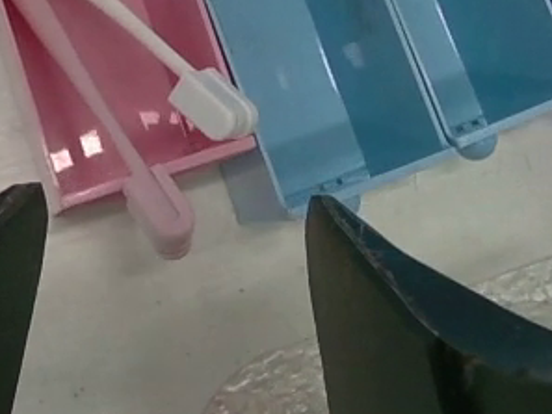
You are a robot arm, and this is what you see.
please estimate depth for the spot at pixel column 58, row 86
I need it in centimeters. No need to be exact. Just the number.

31

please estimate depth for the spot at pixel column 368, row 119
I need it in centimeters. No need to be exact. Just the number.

34

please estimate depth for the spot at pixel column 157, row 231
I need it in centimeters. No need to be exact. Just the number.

24

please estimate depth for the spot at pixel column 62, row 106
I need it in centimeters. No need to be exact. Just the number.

31

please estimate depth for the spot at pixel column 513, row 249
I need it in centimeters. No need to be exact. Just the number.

39

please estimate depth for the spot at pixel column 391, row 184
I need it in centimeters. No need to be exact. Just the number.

37

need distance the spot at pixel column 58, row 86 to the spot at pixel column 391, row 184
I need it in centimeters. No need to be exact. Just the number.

17

